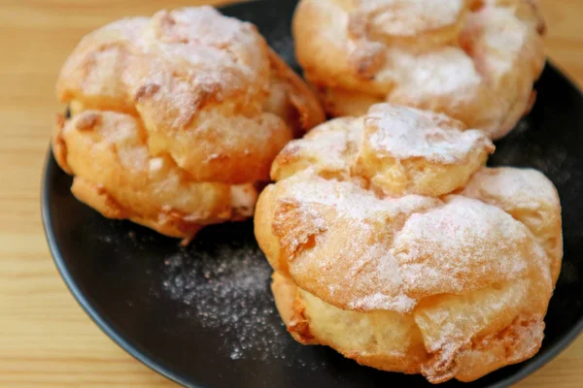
width (the golden brown pastry at (409, 243)) (centimetres)	8
